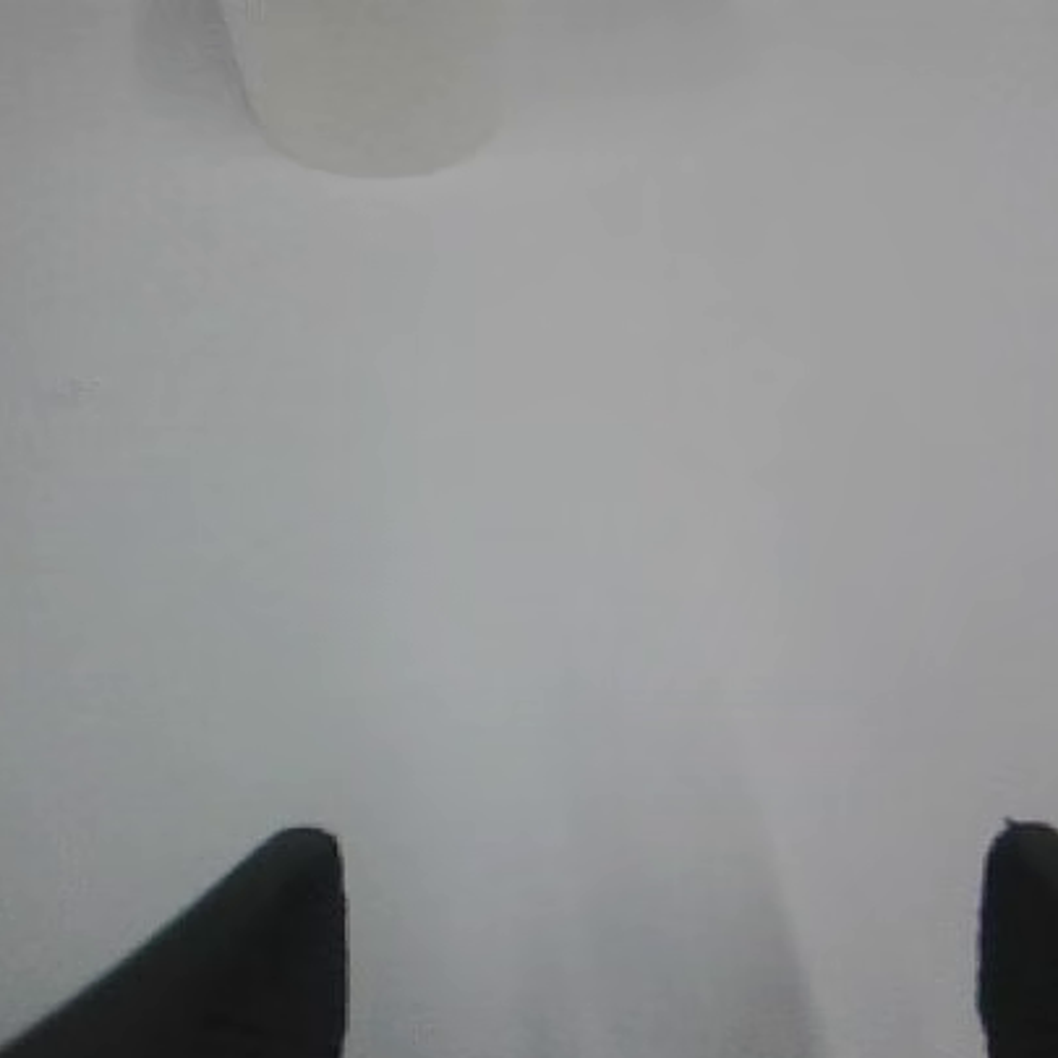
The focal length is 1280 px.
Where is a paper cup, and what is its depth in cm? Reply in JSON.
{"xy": [361, 79], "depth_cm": 25.8}
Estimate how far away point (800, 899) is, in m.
0.186
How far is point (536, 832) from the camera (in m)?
0.189
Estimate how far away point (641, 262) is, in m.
0.275
